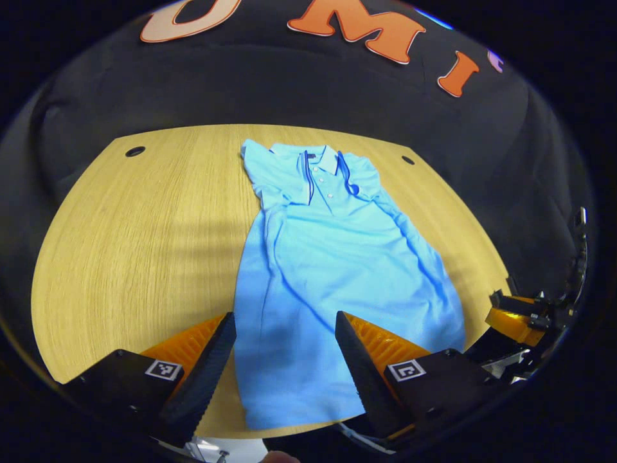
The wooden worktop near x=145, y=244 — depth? About 8.6 in
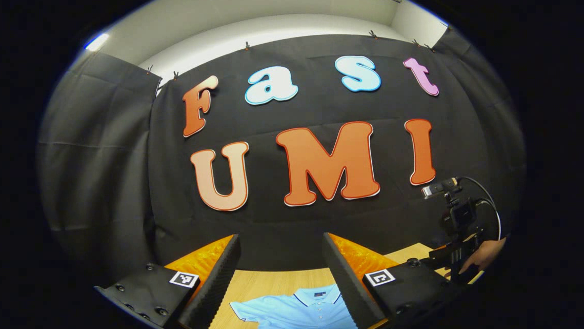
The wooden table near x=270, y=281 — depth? About 20.6 in
